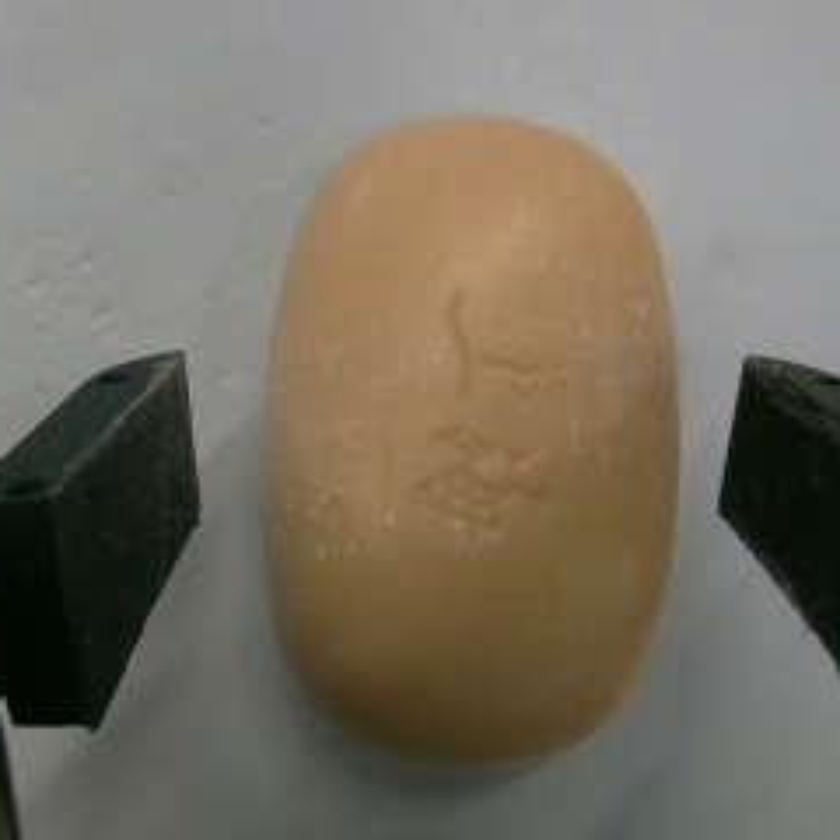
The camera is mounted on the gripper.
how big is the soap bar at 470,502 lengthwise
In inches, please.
3.6 inches
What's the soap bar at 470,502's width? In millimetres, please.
56 millimetres
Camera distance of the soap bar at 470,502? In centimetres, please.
9.9 centimetres
